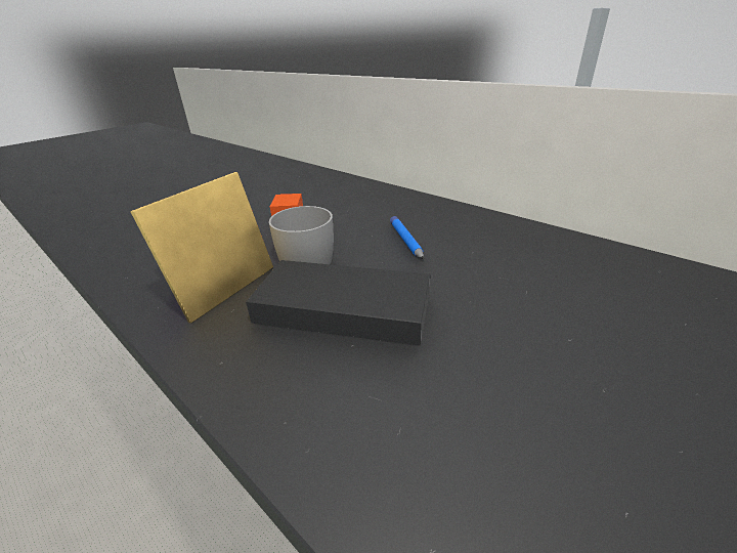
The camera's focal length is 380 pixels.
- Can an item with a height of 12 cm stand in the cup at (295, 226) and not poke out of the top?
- no
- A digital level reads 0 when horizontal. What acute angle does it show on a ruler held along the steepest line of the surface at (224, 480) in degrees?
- approx. 0 deg
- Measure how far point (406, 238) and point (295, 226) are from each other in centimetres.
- approx. 16 cm
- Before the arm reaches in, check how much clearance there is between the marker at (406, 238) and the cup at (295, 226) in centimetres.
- approx. 10 cm
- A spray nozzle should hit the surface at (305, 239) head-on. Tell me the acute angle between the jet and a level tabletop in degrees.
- approx. 1 deg
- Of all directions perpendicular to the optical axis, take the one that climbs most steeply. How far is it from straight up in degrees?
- approx. 33 deg
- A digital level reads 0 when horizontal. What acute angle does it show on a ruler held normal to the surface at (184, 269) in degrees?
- approx. 13 deg
